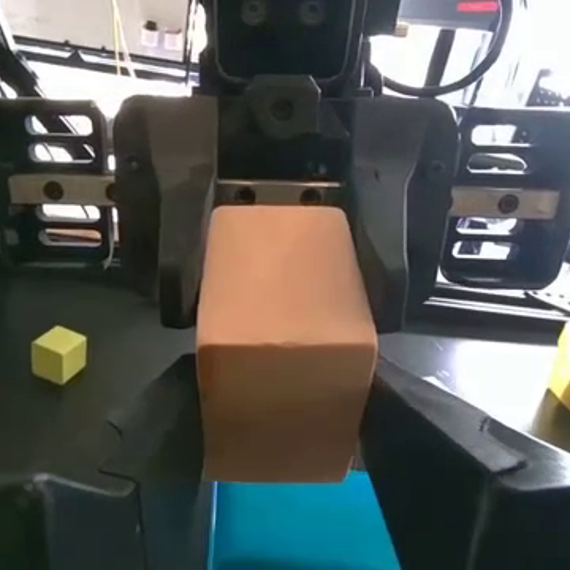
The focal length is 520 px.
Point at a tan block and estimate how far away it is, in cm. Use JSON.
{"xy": [285, 342], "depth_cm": 8.6}
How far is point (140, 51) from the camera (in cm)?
270.2
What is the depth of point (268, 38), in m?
0.157
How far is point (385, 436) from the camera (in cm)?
8.8
